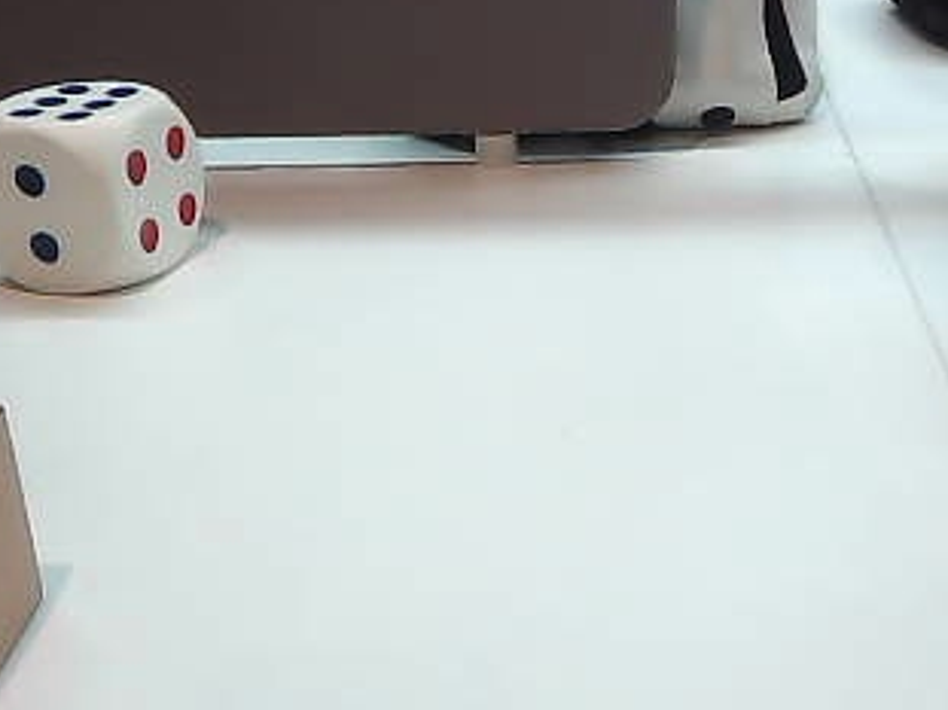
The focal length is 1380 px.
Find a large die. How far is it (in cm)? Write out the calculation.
Location: (83, 169)
Opposite edges: (85, 83), (85, 291)
Apparent size = 291 - 83 = 208 px
True size ≈ 10.0 cm
Distance = focal length · true size / apparent size = 1380 · 10.0 / 208 = 66.3 cm
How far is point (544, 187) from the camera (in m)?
0.747
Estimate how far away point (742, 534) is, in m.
0.435
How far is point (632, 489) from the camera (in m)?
0.463
